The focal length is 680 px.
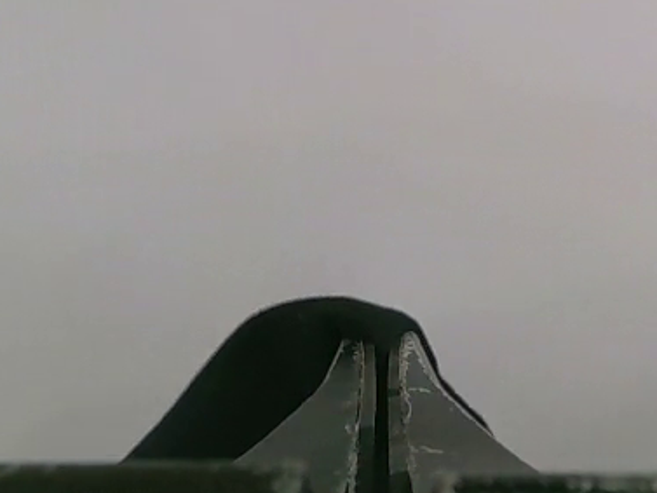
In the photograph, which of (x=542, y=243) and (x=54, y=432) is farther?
(x=54, y=432)

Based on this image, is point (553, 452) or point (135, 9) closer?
point (135, 9)

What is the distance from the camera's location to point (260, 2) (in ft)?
1.434

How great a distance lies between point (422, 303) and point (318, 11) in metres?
0.211

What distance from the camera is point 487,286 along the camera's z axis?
1.568ft

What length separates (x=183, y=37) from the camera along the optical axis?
449mm

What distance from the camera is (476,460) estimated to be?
0.262 ft

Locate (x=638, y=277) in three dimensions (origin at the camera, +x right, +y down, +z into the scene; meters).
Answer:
(0.219, 0.022, 0.462)

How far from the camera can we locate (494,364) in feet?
1.634

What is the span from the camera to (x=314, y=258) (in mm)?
487

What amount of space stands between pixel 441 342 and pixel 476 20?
0.740 feet

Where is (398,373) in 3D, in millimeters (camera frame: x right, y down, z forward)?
(12, 22, 116)

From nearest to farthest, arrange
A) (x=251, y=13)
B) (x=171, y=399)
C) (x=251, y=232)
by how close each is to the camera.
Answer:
(x=251, y=13) < (x=251, y=232) < (x=171, y=399)

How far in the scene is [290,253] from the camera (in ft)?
1.602

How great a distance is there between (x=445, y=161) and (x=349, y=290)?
11.5 cm

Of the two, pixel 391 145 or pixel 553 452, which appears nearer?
pixel 391 145

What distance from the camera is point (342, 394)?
0.349 ft

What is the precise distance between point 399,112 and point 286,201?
9.9 centimetres

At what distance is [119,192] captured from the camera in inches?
19.28

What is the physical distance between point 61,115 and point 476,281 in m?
0.305

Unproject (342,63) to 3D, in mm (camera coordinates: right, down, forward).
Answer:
(10, -117, 442)

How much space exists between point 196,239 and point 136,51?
13.1 cm

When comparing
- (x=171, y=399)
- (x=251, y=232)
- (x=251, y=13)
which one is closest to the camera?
(x=251, y=13)
